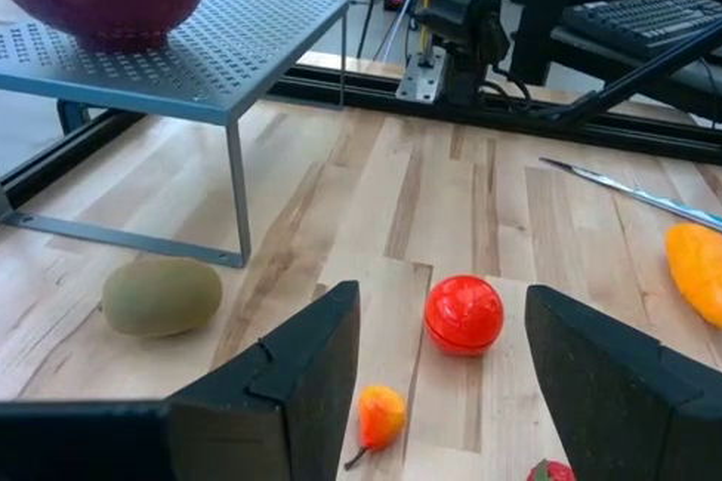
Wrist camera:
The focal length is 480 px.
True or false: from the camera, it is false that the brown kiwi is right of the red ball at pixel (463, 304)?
true
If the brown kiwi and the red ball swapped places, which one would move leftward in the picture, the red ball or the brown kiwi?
the red ball
